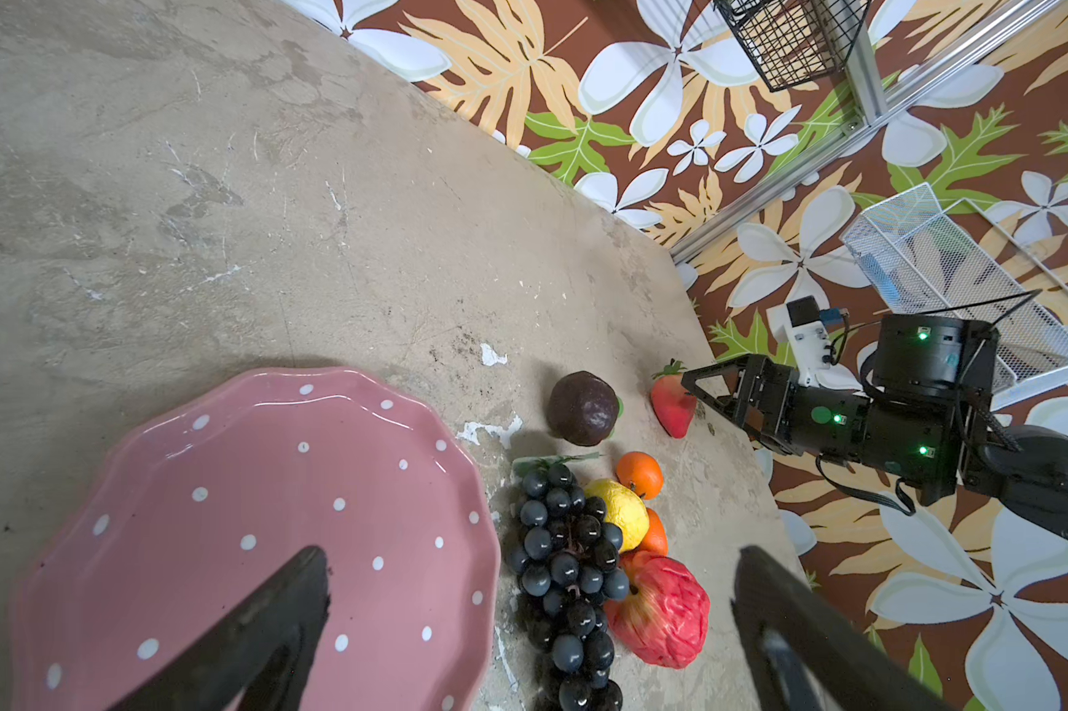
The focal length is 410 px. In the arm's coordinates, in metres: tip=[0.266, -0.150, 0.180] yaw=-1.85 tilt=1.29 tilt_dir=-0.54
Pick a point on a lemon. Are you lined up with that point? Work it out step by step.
Lemon: pixel (626, 507)
Where the gripper would land if lowered vertically: (288, 646)
Error right in the picture ~ 0.200 m
Error up in the picture ~ 0.094 m
Picture right, in the arm's axes = (cos(yaw), sin(yaw)) = (cos(-1.85), sin(-1.85)) = (-0.276, -0.961)
Picture up, in the arm's axes = (-sin(yaw), cos(yaw)) = (0.961, -0.276)
Move = error right * picture right + error up * picture up = 0.200 * (-0.276, -0.961) + 0.094 * (0.961, -0.276) = (0.035, -0.218) m
Target = tip + move = (0.266, -0.150) + (0.035, -0.218) = (0.301, -0.368) m
Length of the move = sqrt(0.035**2 + (-0.218)**2) = 0.221 m
Lined up (within 0.02 m)? 0.221 >= 0.02, so no
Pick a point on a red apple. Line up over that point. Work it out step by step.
Red apple: pixel (659, 620)
Where the gripper would land if lowered vertically: (288, 646)
Error right in the picture ~ 0.213 m
Error up in the picture ~ 0.025 m
Picture right, in the arm's axes = (cos(yaw), sin(yaw)) = (cos(-1.85), sin(-1.85)) = (-0.276, -0.961)
Picture up, in the arm's axes = (-sin(yaw), cos(yaw)) = (0.961, -0.276)
Move = error right * picture right + error up * picture up = 0.213 * (-0.276, -0.961) + 0.025 * (0.961, -0.276) = (-0.035, -0.212) m
Target = tip + move = (0.266, -0.150) + (-0.035, -0.212) = (0.231, -0.362) m
Length of the move = sqrt((-0.035)**2 + (-0.212)**2) = 0.215 m
Lined up before moving (within 0.02 m)? 0.215 >= 0.02, so no
